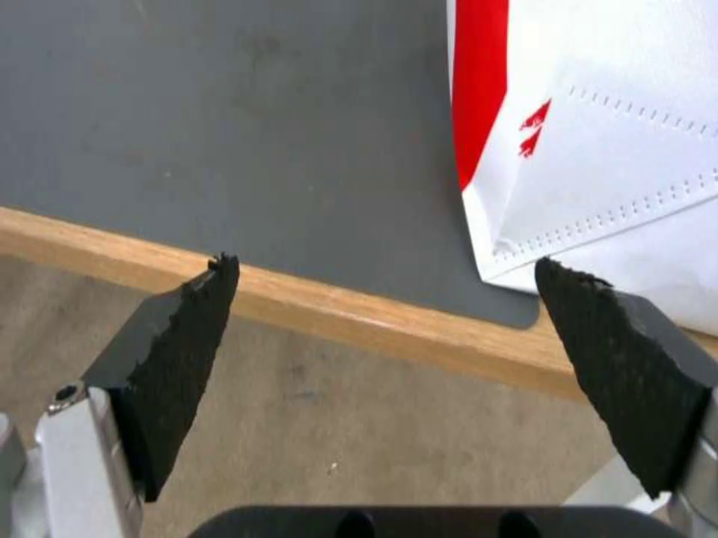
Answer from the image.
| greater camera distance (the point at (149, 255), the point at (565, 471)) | the point at (565, 471) |
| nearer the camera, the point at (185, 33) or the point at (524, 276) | the point at (524, 276) |
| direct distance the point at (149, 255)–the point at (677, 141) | 11.3 inches |
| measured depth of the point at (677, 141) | 6.4 inches |
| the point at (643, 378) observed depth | 3.4 inches |
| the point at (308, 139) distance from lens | 12.2 inches |
